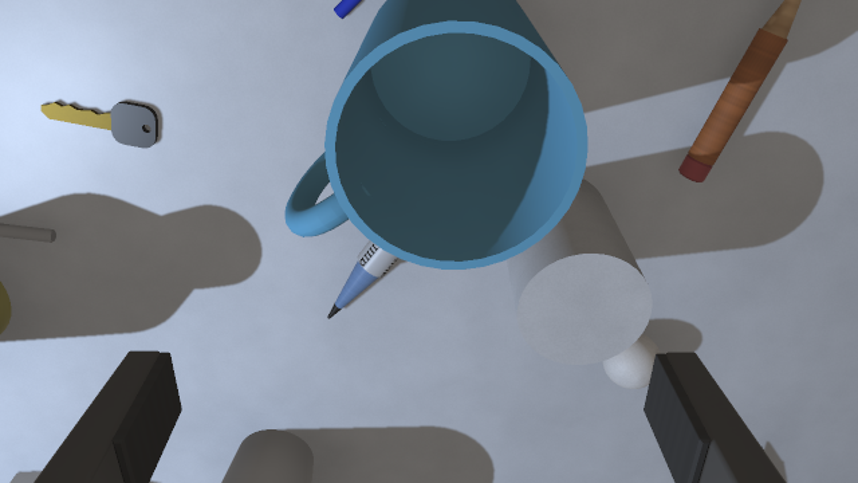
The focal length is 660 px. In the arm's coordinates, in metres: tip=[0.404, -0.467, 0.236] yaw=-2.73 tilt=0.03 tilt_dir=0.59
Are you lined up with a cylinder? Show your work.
Cylinder: at (581, 287)
Going straight down, the gripper lands at: (429, 89)
Error right in the image: about 0.059 m
Error up in the image: about -0.055 m
Image right, in the arm's axes = (cos(yaw), sin(yaw)) = (cos(-2.73), sin(-2.73)) = (-0.916, -0.400)
Image up, in the arm's axes = (-sin(yaw), cos(yaw)) = (0.400, -0.916)
Move = error right * image right + error up * image up = 0.059 * (-0.916, -0.400) + (-0.055) * (0.400, -0.916) = (-0.076, 0.027) m
Target = tip + move = (0.404, -0.467) + (-0.076, 0.027) = (0.328, -0.440) m
Distance to move = sqrt((-0.076)^2 + 0.027^2) = 0.081 m
Lined up (within 0.02 m)? 0.081 >= 0.02, so no
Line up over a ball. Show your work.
Ball: at (633, 364)
Going straight down, the gripper lands at: (429, 89)
Error right in the image: about 0.104 m
Error up in the image: about -0.131 m
Image right, in the arm's axes = (cos(yaw), sin(yaw)) = (cos(-2.73), sin(-2.73)) = (-0.916, -0.400)
Image up, in the arm's axes = (-sin(yaw), cos(yaw)) = (0.400, -0.916)
Move = error right * image right + error up * image up = 0.104 * (-0.916, -0.400) + (-0.131) * (0.400, -0.916) = (-0.148, 0.078) m
Target = tip + move = (0.404, -0.467) + (-0.148, 0.078) = (0.256, -0.389) m
Distance to move = sqrt((-0.148)^2 + 0.078^2) = 0.167 m
Lined up already (within 0.02 m)? 0.167 >= 0.02, so no
